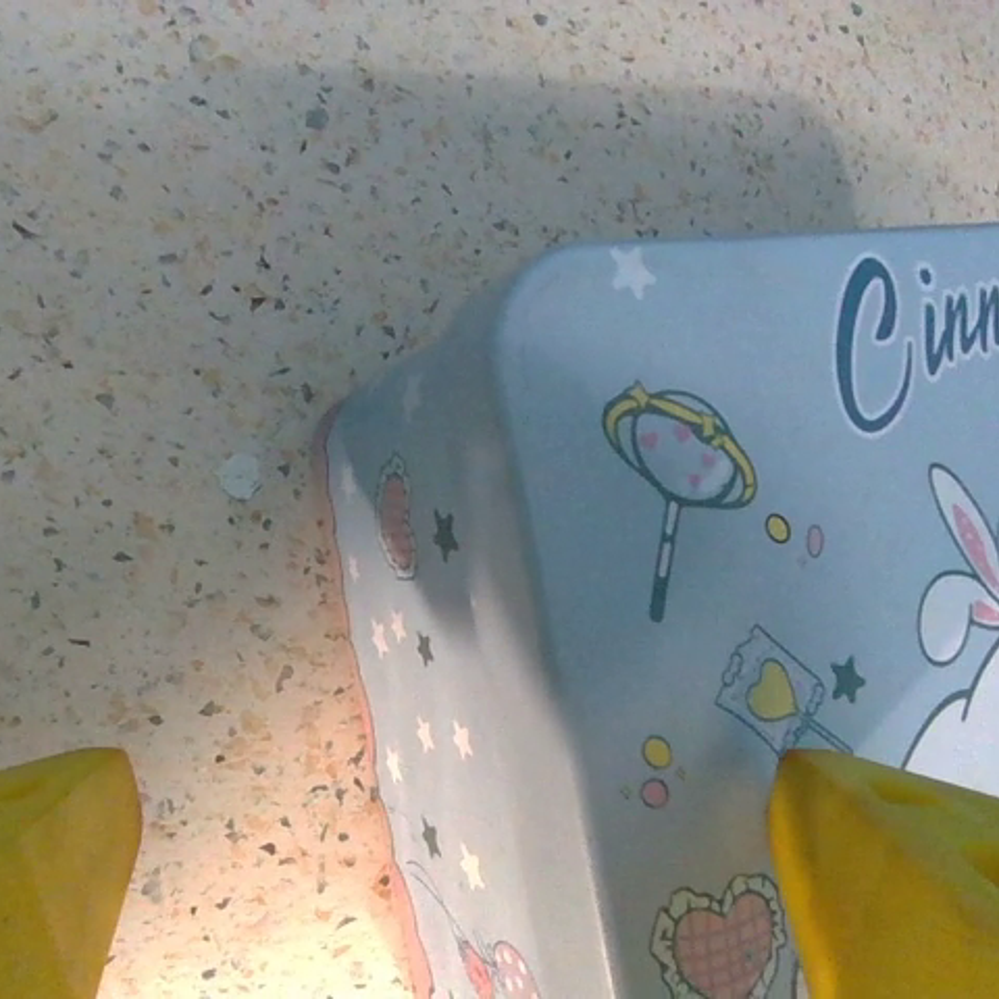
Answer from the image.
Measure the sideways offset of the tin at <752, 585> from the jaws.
Right 3.5 centimeters
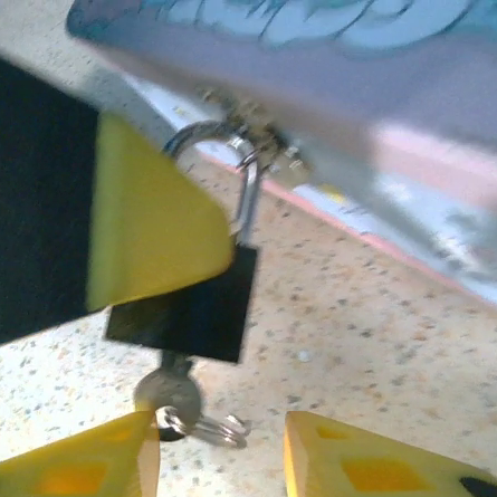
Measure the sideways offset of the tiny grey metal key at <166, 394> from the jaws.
Left 1.2 centimeters
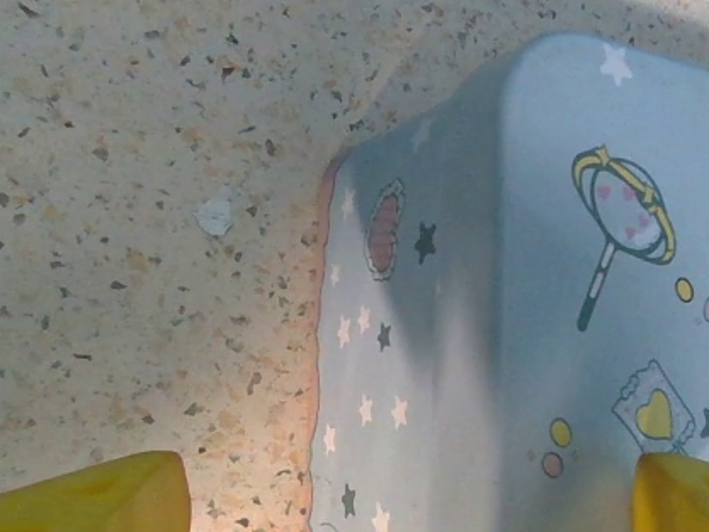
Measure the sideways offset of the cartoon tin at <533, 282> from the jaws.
Right 1.6 centimeters
